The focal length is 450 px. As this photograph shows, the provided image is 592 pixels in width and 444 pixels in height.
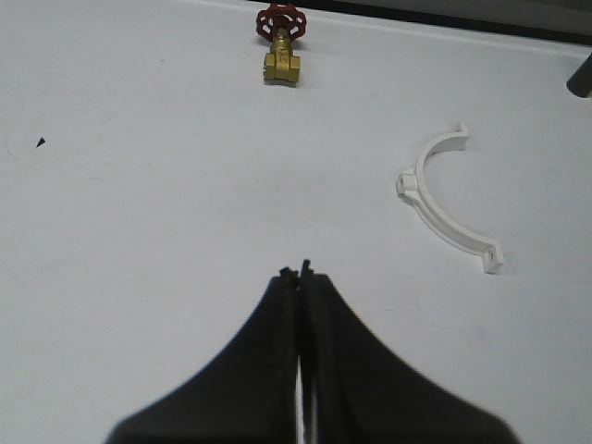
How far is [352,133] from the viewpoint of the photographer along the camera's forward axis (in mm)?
437

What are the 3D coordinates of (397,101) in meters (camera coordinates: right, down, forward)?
(0.105, -0.104, 0.473)

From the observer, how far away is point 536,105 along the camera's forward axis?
1.664ft

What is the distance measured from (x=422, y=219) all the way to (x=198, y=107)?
0.227 metres

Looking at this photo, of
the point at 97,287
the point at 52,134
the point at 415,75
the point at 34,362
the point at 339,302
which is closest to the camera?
the point at 339,302

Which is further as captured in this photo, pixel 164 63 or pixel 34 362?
pixel 164 63

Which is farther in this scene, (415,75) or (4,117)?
(415,75)

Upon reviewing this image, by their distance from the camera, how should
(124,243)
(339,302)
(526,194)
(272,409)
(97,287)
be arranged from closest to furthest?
1. (272,409)
2. (339,302)
3. (97,287)
4. (124,243)
5. (526,194)

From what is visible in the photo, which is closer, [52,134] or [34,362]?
[34,362]

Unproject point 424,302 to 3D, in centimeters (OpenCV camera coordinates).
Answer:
(9.8, 7.7, 35.0)

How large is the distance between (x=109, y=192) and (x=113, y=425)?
168 mm

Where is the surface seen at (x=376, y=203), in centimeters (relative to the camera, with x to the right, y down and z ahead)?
(6.9, 0.1, 39.5)

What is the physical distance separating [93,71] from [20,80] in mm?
60

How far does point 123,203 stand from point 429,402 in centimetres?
32.7

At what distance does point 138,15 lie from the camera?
0.477m

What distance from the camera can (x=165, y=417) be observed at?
60mm

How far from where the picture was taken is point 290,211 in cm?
37.6

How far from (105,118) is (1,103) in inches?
3.34

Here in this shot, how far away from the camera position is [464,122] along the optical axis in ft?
1.549

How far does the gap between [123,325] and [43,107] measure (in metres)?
0.210

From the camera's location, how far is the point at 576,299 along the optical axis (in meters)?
0.375

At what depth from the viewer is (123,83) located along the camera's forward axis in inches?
16.60

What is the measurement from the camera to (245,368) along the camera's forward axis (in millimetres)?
77
